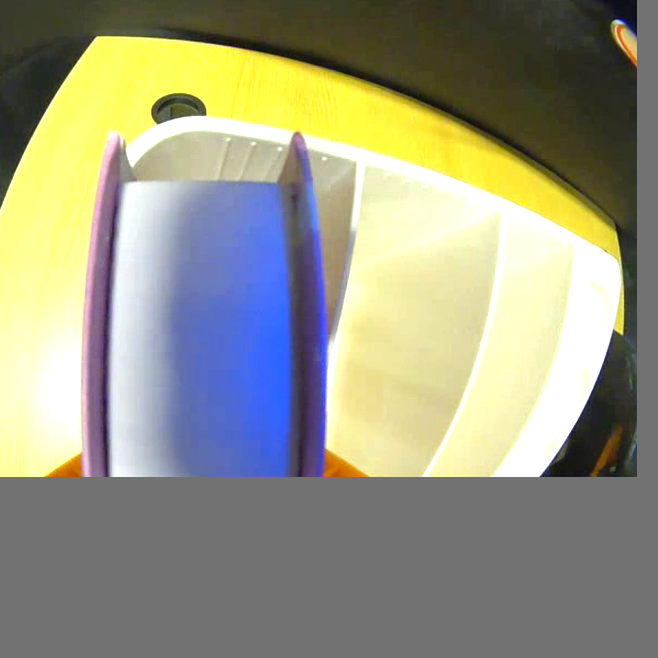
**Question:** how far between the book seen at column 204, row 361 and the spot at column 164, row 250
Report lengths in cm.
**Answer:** about 3 cm

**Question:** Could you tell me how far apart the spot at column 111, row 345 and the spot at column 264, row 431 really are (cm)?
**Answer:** about 4 cm

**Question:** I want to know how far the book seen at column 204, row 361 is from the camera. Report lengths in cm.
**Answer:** about 7 cm

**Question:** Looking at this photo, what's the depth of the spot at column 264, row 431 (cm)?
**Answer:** about 7 cm

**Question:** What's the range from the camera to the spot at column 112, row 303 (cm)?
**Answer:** about 7 cm

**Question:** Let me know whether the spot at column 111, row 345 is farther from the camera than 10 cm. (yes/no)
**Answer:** no

